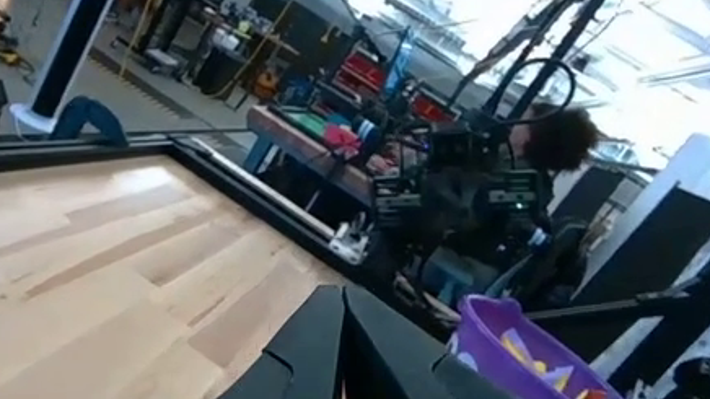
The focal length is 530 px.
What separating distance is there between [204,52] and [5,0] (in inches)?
71.67

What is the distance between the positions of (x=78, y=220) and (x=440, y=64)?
4.818 m

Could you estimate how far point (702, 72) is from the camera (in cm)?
461.9

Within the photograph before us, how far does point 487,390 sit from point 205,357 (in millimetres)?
376

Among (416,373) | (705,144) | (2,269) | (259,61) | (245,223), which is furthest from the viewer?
(259,61)

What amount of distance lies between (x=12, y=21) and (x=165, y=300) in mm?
4468

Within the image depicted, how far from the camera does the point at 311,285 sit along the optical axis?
0.665 metres

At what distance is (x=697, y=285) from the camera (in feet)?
2.366

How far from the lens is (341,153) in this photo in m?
1.840

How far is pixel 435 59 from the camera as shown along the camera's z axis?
5.008 metres

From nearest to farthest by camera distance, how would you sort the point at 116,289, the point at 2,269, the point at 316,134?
the point at 2,269 → the point at 116,289 → the point at 316,134

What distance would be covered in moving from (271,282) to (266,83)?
4.860 m

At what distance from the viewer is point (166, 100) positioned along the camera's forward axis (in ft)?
15.898

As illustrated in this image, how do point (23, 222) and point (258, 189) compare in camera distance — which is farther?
point (258, 189)

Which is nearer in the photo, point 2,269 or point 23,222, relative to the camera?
point 2,269

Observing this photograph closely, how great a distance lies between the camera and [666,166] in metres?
4.611

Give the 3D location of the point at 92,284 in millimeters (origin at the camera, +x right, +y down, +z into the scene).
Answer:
(-207, 66, 392)

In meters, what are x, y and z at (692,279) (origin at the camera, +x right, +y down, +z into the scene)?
(0.438, 0.105, 0.731)

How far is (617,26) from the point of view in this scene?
4.684m

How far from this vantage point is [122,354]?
0.346m

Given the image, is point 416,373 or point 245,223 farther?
point 245,223

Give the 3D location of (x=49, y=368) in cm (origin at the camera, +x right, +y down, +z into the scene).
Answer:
(-18.5, 10.2, 29.6)

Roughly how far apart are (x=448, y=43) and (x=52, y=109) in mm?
3438
